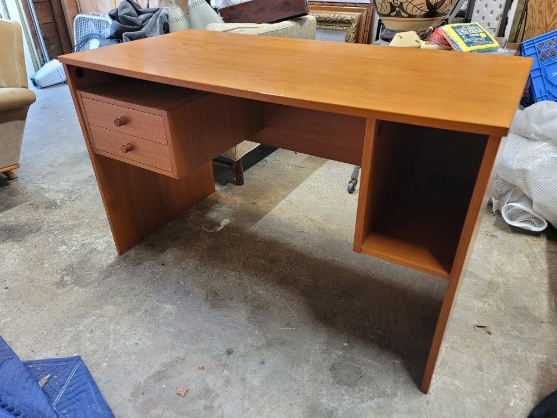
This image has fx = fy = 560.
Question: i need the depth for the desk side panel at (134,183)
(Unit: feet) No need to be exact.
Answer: 7

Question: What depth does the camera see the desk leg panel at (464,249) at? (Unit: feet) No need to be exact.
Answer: 4

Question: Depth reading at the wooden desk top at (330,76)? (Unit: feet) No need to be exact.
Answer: 5

